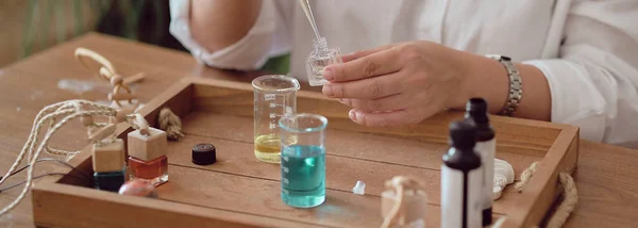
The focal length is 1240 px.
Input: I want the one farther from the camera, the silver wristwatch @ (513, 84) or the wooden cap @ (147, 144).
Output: the silver wristwatch
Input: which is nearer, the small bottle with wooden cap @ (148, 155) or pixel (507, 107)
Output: the small bottle with wooden cap @ (148, 155)
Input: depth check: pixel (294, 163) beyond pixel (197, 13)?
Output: no
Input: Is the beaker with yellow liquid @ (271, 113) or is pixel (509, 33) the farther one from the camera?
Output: pixel (509, 33)
